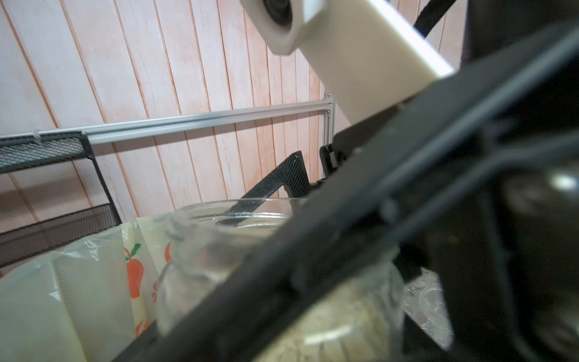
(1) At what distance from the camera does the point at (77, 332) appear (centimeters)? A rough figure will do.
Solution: 20 cm.
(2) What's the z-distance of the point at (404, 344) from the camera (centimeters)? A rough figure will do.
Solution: 7 cm.
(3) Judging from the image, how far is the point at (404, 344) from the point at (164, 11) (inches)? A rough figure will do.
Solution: 23 in.
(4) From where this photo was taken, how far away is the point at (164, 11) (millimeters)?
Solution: 413 mm.
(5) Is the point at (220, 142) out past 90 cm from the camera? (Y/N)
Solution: N.
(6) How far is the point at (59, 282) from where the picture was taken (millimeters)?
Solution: 197 mm.
